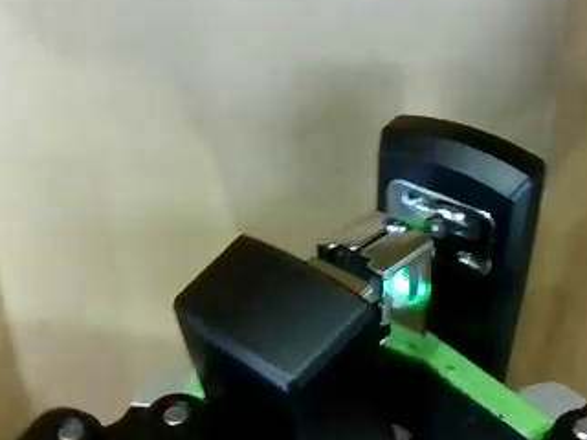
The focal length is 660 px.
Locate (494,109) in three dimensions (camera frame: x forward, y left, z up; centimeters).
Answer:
(18.6, -5.8, 3.1)

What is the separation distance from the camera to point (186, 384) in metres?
0.124

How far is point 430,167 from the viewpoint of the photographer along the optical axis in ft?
0.413

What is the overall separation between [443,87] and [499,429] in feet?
0.341

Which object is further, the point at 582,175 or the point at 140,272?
the point at 140,272

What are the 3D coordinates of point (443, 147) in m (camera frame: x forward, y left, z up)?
(0.124, -0.028, 0.013)

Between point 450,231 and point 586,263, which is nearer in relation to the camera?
point 450,231

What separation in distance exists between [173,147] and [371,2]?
0.238 feet

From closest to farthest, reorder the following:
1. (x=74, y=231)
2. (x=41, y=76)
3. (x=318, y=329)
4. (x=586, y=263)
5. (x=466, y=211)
(x=318, y=329)
(x=466, y=211)
(x=586, y=263)
(x=41, y=76)
(x=74, y=231)

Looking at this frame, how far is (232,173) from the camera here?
0.200 meters

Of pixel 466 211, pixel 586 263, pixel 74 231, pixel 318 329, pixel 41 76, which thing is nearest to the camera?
pixel 318 329

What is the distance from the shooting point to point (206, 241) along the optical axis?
0.692 feet

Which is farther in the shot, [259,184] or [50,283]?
[50,283]

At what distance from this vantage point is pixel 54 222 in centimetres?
21.2

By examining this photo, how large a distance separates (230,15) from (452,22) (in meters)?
0.062

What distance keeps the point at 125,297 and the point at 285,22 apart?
0.107 meters

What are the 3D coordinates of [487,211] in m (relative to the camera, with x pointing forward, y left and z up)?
(0.123, -0.037, 0.001)

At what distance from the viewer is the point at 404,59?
182 millimetres

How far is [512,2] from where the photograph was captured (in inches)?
6.77

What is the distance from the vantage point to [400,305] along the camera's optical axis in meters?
0.127

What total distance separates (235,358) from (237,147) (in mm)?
104

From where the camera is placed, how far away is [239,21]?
180 millimetres
